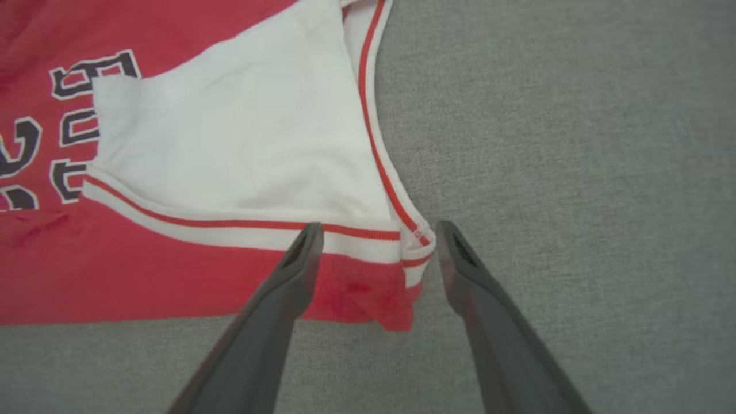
Camera-to-point x=628, y=249 range? No need to be exact. Spell it out.
twelve centimetres
What's the length of the vector from point x=65, y=46 to point x=75, y=145? No need to be exact. Spell it out.
seven centimetres
How much more distant from the viewpoint is point x=65, y=46 than point x=499, y=348? No need to be exact. Spell it out.
ten centimetres
Judge whether point x=491, y=49 lies more than 6 centimetres away from the camera. (Y/N)
Y
